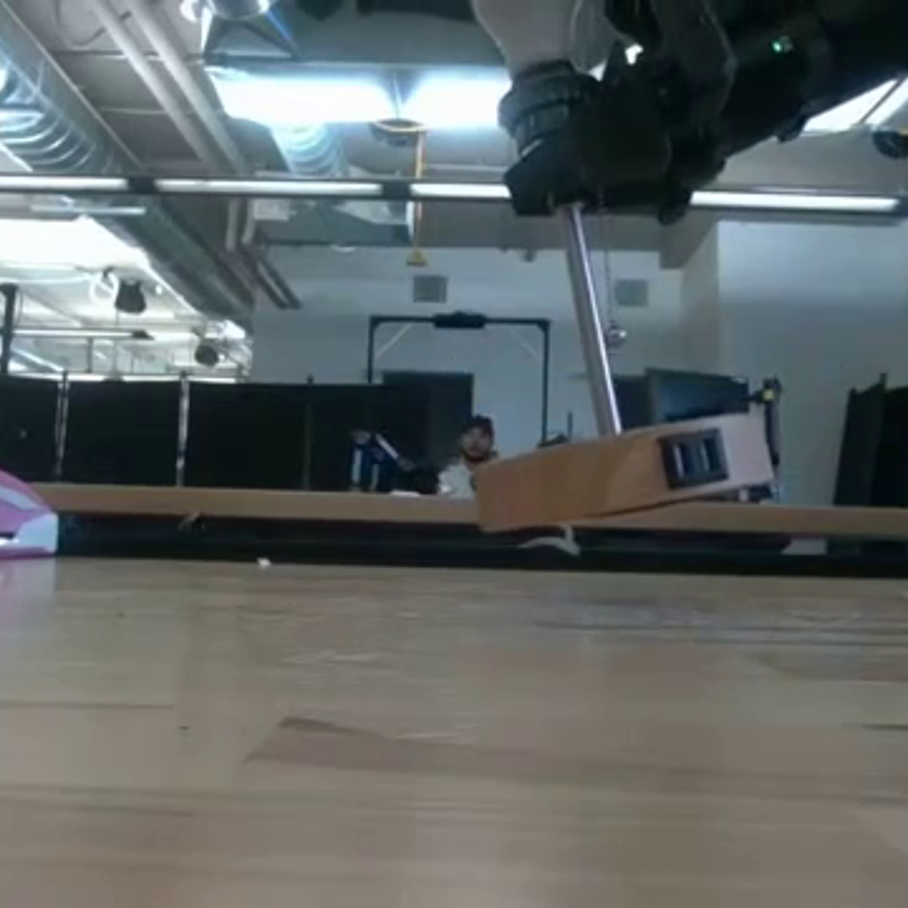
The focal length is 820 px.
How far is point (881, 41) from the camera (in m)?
0.375
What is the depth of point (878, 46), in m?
0.376
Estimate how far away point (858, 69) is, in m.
0.381
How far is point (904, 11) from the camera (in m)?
0.369
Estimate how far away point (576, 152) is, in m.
0.390
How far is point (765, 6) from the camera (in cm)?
38.1
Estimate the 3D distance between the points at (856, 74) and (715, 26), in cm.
10.9
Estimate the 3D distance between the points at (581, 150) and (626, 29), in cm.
9.8
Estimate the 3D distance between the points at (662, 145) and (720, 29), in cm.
5.4
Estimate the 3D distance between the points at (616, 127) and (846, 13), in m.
0.111
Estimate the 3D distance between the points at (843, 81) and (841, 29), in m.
0.023
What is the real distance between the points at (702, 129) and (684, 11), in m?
0.047
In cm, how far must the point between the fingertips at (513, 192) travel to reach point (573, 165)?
4.2
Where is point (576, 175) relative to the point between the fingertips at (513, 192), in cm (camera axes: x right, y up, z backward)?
2.8, -0.2, 3.2
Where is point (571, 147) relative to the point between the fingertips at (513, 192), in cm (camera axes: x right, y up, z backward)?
2.5, 1.1, 3.3
